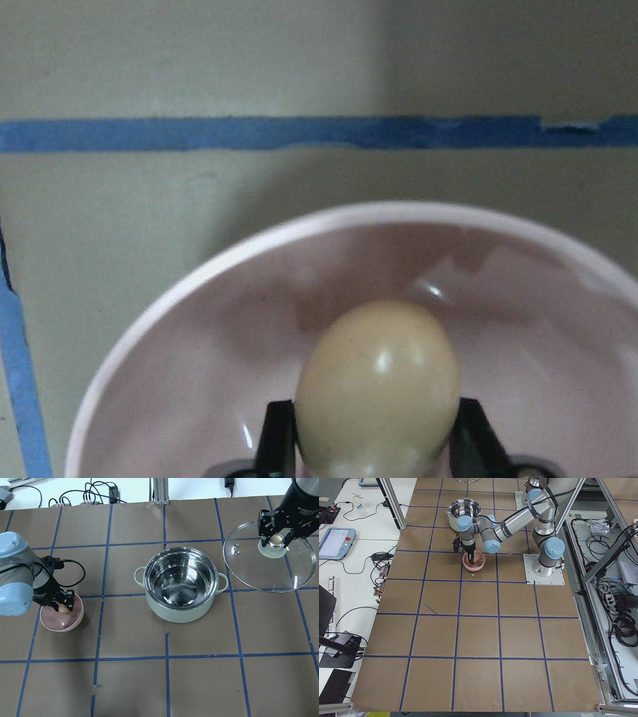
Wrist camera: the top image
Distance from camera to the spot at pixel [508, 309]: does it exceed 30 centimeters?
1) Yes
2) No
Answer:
2
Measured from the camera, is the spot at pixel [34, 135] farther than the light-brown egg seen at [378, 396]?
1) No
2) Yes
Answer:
2
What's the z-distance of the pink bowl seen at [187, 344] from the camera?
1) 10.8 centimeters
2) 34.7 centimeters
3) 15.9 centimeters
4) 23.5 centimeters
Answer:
3
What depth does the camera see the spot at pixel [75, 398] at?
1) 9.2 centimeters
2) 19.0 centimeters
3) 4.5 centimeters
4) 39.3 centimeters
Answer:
2
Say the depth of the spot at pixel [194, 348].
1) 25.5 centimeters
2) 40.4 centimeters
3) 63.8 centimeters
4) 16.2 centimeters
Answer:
4
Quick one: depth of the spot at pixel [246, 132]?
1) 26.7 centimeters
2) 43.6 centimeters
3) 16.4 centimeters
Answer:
3
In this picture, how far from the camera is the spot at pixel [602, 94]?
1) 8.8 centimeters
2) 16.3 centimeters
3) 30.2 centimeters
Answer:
2
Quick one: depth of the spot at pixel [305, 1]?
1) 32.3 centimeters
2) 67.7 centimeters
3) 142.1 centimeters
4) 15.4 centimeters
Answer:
4
